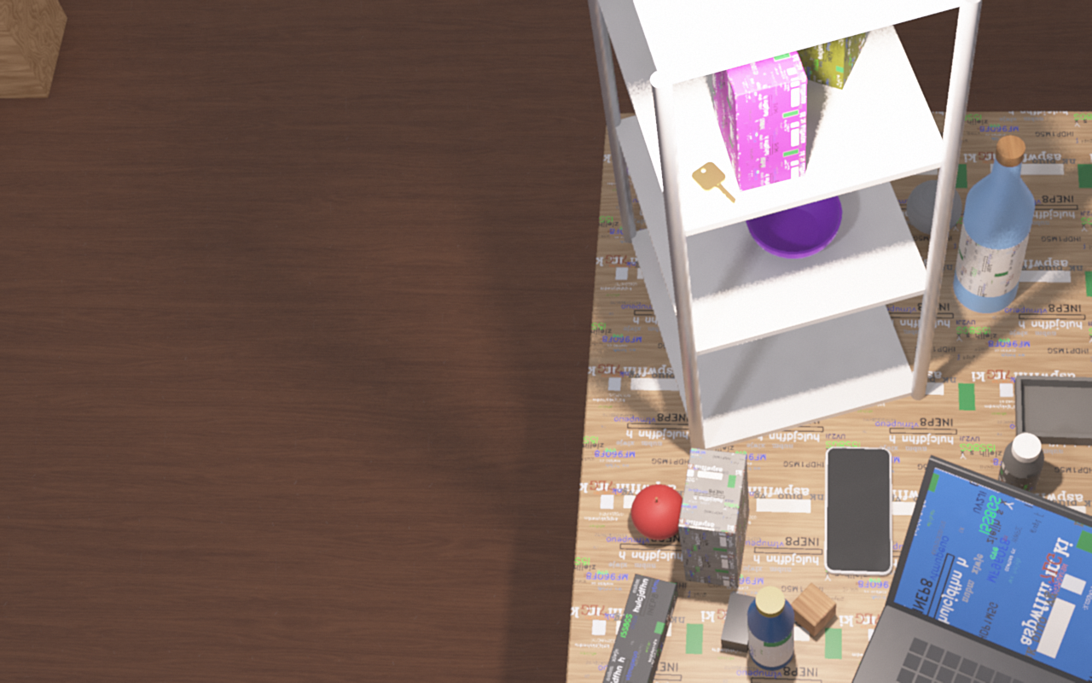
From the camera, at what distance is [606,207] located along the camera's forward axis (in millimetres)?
2379

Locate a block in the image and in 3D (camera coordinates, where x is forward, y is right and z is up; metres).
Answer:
(736, 623), at (2.067, 0.212, -0.313)

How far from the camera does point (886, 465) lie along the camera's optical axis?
215.8 cm

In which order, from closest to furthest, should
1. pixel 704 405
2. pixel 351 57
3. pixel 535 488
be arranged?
1. pixel 704 405
2. pixel 535 488
3. pixel 351 57

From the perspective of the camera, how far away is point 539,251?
132.34 inches

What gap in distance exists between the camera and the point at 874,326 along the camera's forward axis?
2.243 metres

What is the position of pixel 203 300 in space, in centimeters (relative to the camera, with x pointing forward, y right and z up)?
(339.4, -62.4, 7.4)

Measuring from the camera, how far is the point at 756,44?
5.097ft

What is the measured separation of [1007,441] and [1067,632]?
267 millimetres

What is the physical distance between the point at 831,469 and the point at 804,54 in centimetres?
57.0

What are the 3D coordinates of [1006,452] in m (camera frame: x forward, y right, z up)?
(2.083, 0.515, -0.124)

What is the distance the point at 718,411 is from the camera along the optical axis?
7.262ft

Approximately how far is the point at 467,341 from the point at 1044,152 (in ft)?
4.074

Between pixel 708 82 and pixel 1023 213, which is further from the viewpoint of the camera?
pixel 1023 213

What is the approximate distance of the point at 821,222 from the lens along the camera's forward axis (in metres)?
2.026

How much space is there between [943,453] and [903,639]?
0.777ft

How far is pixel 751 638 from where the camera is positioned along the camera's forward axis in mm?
2010
